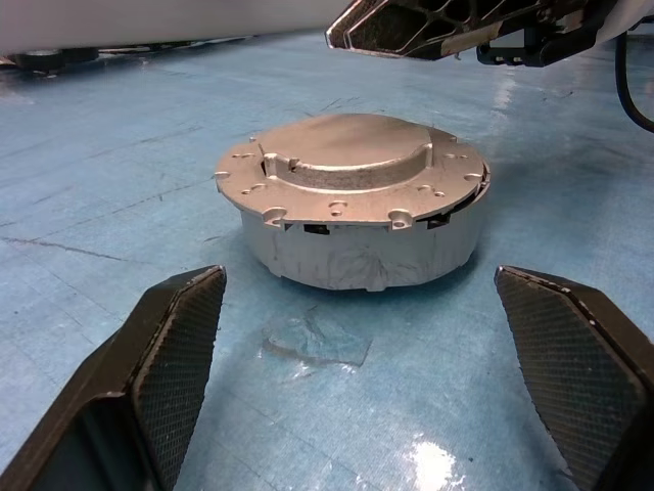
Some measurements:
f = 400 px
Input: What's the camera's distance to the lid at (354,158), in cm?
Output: Roughly 13.3 cm.
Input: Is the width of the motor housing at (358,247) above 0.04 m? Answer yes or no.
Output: Yes
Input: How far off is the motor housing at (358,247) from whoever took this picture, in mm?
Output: Around 119 mm.
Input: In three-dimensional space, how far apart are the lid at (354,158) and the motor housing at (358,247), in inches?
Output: Straight line: 1.3 in.
